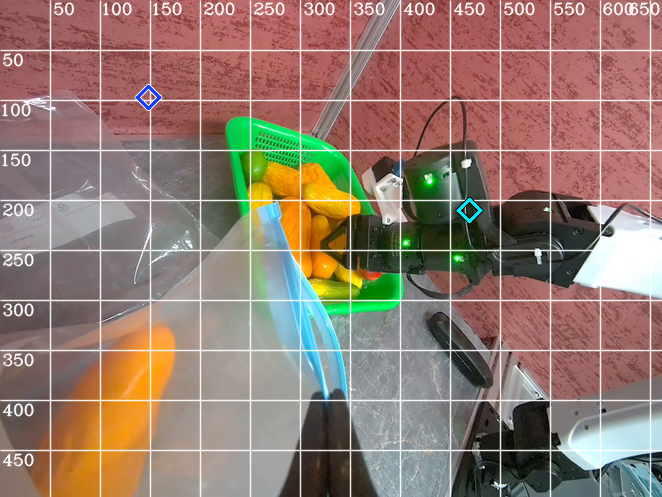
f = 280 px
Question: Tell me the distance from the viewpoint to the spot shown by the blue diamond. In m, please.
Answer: about 0.465 m

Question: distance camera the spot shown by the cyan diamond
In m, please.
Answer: about 0.266 m

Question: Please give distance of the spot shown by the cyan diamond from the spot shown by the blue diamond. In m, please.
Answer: about 0.524 m

